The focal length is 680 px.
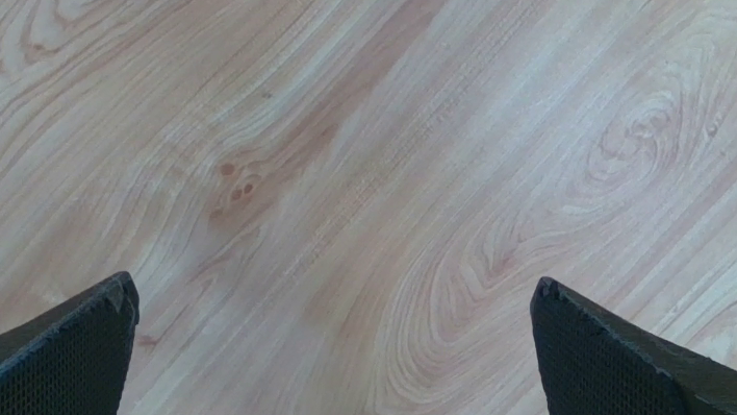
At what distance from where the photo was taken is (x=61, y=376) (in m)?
0.104

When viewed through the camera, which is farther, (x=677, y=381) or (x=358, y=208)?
(x=358, y=208)

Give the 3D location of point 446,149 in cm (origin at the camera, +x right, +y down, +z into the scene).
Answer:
(3.1, -2.3, 27.6)

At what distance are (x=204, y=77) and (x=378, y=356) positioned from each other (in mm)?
134

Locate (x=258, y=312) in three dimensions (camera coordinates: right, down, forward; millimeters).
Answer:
(-46, 43, 278)

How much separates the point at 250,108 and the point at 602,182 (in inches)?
5.75

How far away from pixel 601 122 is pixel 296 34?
0.128 meters

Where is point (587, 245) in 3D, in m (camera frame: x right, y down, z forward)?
(0.089, 0.015, 0.280)

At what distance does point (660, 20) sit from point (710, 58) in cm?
2.6

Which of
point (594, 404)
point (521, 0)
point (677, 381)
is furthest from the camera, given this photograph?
point (521, 0)

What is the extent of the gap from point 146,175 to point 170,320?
0.199 ft

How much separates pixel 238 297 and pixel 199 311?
1.8cm

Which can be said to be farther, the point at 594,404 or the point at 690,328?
the point at 690,328

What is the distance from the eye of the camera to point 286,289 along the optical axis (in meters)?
0.278

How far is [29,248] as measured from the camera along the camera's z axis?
0.274 metres

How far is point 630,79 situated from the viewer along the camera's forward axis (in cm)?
27.7

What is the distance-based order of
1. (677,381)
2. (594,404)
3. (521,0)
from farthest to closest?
(521,0), (594,404), (677,381)

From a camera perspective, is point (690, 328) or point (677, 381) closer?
point (677, 381)

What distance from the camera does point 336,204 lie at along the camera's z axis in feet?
0.907

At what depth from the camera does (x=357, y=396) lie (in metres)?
0.281

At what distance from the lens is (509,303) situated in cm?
28.0

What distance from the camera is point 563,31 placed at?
0.903 feet

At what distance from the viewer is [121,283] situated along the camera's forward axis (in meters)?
0.134
